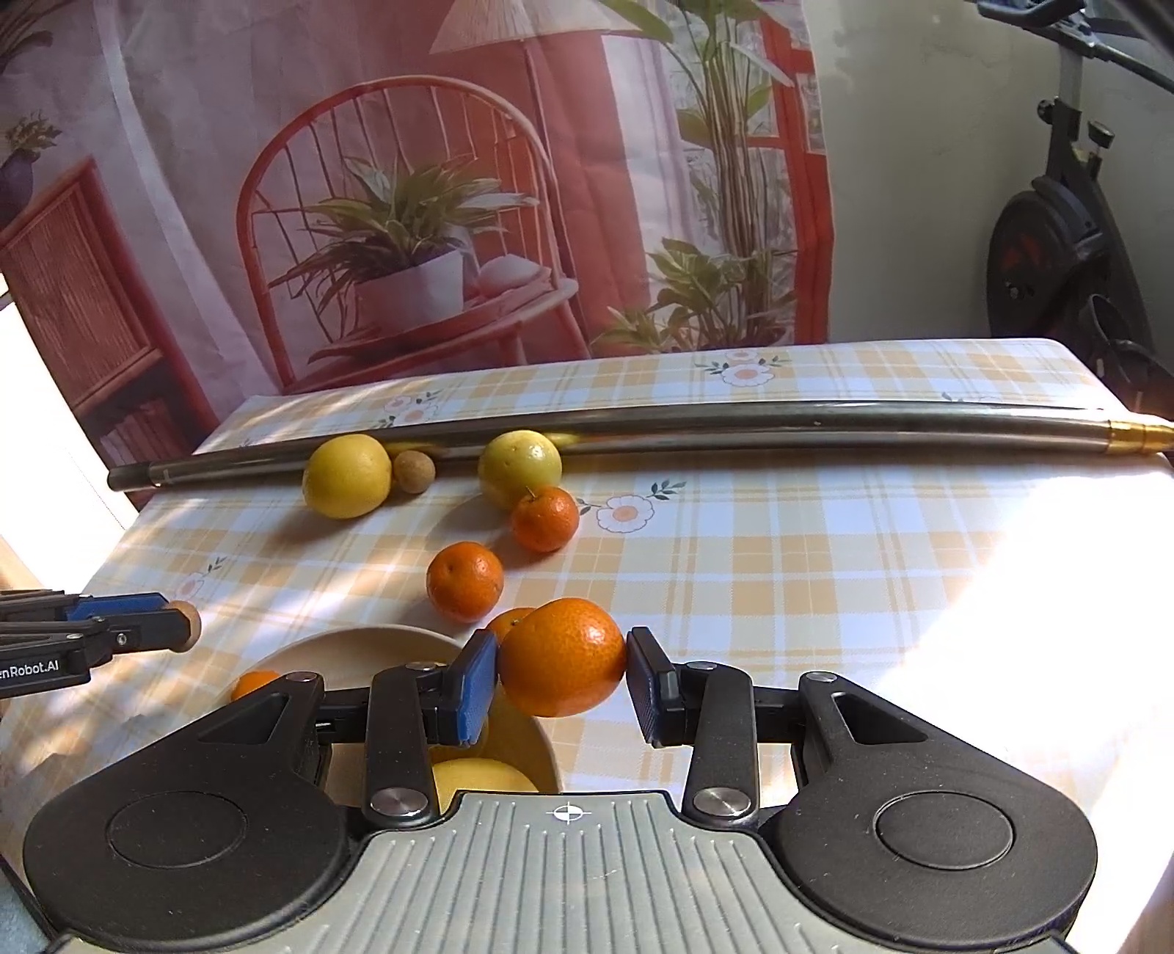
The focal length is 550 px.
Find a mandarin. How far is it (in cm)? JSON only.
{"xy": [563, 665], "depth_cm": 12.9}
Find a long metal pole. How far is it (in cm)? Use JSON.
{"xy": [734, 426], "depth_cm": 29.8}
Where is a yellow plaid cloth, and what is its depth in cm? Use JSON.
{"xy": [844, 573], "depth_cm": 23.2}
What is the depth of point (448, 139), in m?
0.539
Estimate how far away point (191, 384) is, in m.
0.586
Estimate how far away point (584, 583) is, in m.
0.268
